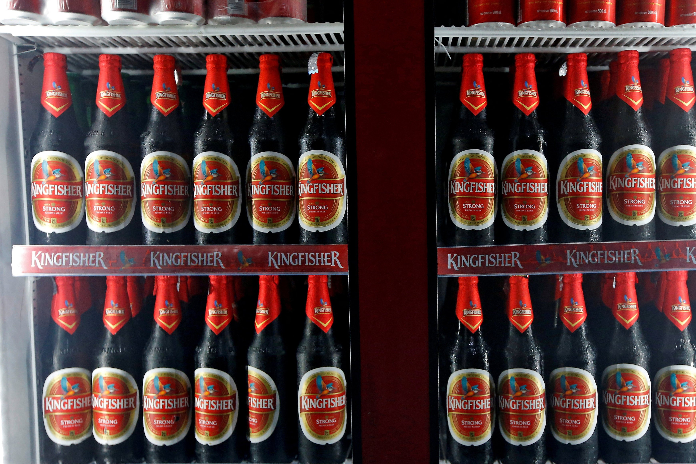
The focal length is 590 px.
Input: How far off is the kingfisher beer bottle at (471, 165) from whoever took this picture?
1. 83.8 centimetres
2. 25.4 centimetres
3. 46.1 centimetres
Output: 1. 83.8 centimetres
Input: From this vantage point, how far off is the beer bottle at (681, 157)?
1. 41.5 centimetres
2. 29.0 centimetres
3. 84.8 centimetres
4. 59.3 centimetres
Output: 3. 84.8 centimetres
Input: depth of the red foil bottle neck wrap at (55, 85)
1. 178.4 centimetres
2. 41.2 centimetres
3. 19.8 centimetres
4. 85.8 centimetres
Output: 4. 85.8 centimetres
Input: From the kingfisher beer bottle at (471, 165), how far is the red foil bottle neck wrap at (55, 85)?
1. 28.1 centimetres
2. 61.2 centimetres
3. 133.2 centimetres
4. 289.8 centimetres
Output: 2. 61.2 centimetres
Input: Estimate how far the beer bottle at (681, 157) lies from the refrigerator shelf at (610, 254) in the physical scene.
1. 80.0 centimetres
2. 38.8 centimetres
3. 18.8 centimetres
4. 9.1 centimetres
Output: 3. 18.8 centimetres
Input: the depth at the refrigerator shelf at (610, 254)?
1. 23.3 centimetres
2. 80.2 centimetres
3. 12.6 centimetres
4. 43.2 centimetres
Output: 2. 80.2 centimetres
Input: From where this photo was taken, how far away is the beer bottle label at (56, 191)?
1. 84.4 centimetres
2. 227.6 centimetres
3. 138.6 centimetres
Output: 1. 84.4 centimetres
